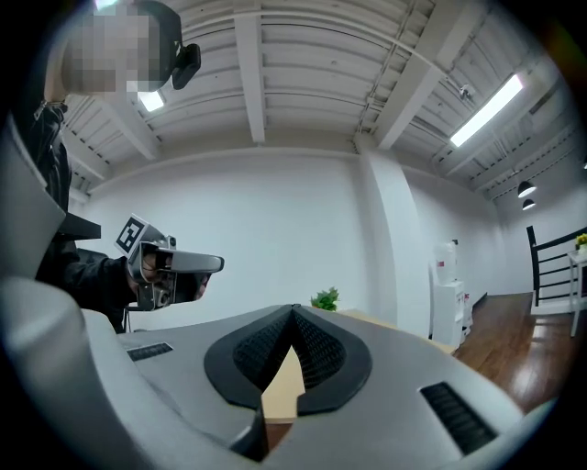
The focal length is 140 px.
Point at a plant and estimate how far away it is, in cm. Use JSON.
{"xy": [323, 300], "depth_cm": 93.1}
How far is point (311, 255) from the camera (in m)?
1.579
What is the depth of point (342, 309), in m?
1.404
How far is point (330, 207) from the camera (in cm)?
175.8
